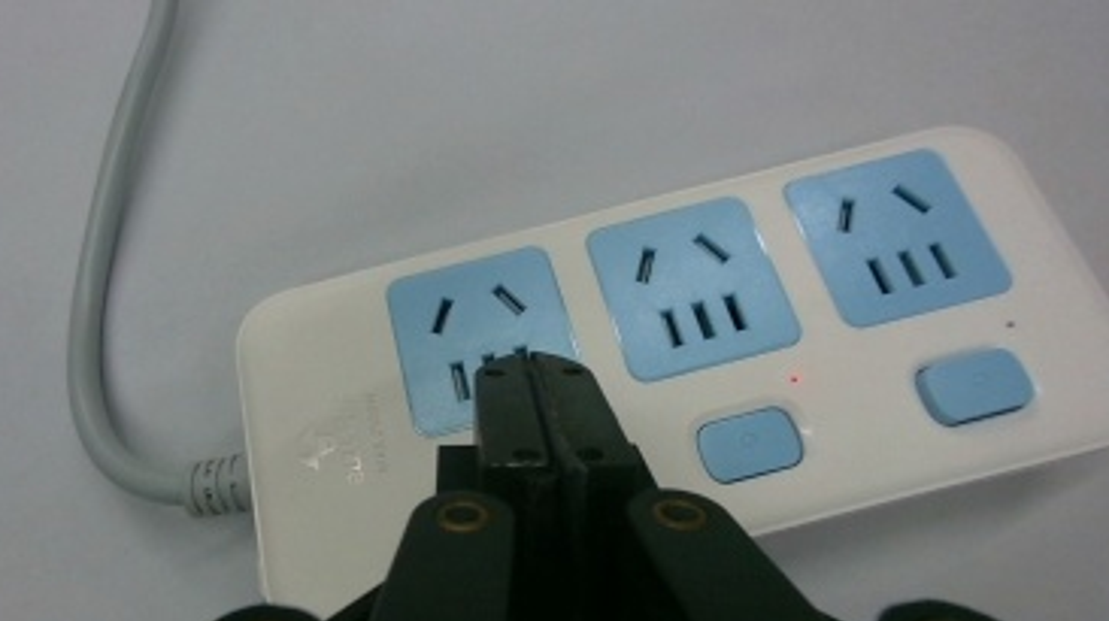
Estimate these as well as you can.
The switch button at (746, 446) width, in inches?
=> It measures about 0.4 in.
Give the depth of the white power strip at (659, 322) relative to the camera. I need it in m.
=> That's 0.128 m.
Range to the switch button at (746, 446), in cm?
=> Estimated at 12.0 cm.
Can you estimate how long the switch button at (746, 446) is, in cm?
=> About 1.8 cm.
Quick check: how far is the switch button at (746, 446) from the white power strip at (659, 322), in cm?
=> roughly 2.8 cm
